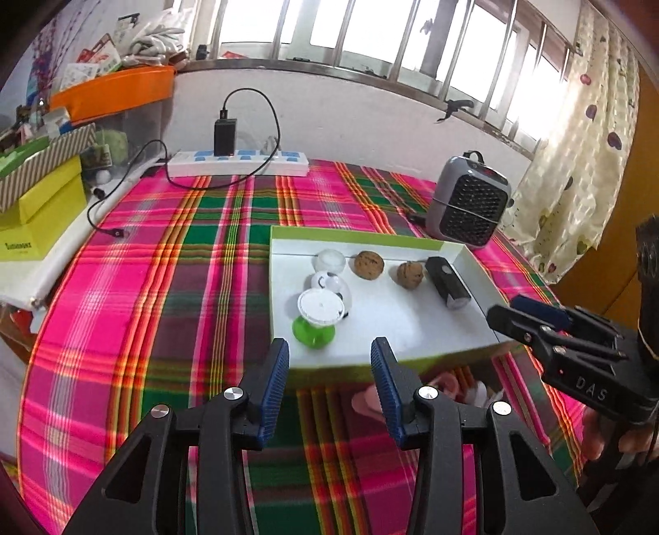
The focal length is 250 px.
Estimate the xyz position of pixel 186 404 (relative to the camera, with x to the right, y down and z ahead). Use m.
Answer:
(-0.095, 0.083, 0.135)

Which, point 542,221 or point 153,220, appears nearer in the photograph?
point 153,220

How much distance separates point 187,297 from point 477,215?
0.365m

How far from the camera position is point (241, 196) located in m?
0.334

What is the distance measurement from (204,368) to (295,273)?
122 millimetres

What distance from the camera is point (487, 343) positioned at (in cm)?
22.4

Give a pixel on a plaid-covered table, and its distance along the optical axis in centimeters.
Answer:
(165, 288), 19.6 centimeters

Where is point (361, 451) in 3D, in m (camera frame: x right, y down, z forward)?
(0.021, 0.112, 0.139)

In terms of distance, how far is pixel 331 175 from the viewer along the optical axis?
1.504 feet

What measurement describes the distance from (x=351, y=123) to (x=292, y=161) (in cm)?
21.9

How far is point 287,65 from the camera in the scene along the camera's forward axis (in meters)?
0.394

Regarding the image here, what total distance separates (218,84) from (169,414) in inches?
23.97

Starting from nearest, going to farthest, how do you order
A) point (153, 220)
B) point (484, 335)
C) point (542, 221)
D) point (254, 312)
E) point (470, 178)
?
point (254, 312)
point (484, 335)
point (153, 220)
point (470, 178)
point (542, 221)

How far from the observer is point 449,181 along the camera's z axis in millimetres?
294

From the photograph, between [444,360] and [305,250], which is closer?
[444,360]

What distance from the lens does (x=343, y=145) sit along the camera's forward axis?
1.772ft

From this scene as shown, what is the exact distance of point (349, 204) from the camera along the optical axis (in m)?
0.375

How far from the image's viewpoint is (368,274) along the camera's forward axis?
247mm
